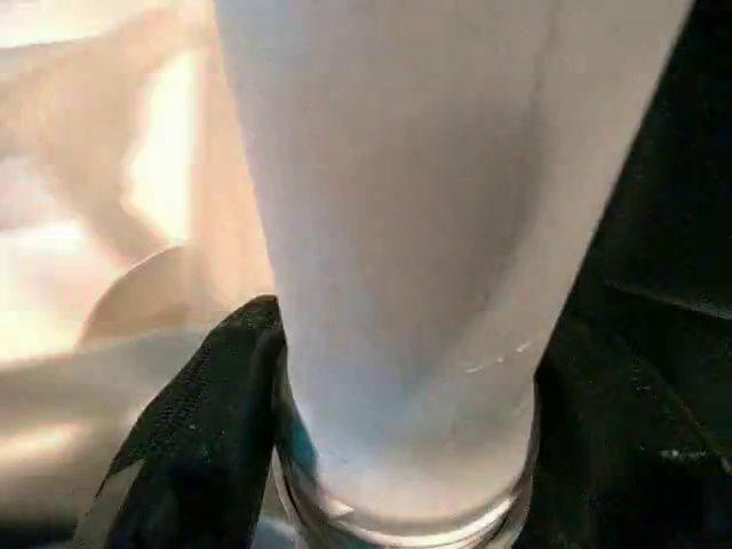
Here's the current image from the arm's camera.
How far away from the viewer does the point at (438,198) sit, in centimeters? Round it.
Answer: 5 cm.
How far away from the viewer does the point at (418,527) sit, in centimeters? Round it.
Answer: 8 cm.
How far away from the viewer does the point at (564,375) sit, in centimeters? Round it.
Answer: 7 cm.
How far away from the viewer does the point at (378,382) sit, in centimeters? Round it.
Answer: 6 cm.
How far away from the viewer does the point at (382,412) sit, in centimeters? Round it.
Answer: 7 cm.
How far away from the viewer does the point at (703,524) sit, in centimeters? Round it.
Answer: 5 cm.
